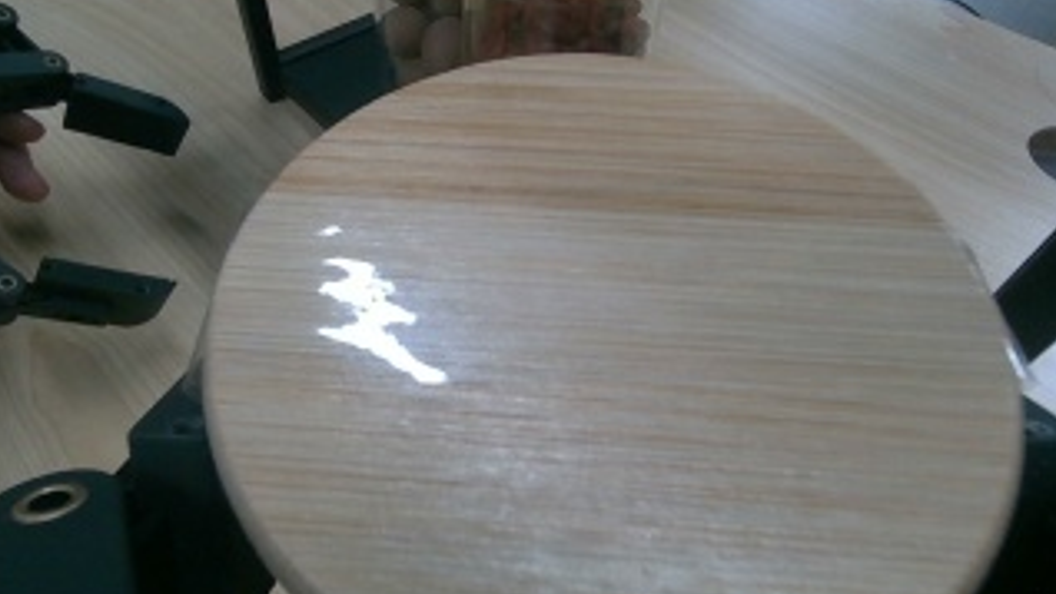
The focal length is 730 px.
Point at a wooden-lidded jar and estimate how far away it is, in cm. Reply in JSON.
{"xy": [616, 353], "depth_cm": 7.0}
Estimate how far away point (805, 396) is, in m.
0.068
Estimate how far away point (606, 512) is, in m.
0.061
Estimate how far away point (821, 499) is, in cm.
6.2
